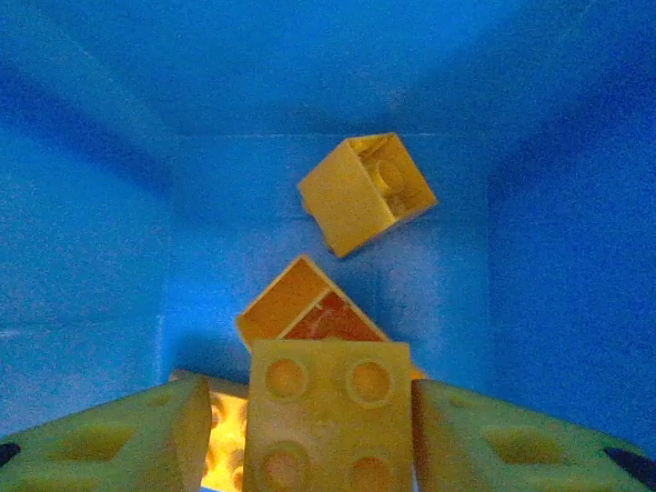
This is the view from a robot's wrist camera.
* **lens-to-yellow two-by-two brick at pixel (329, 428) distance:** 8 cm
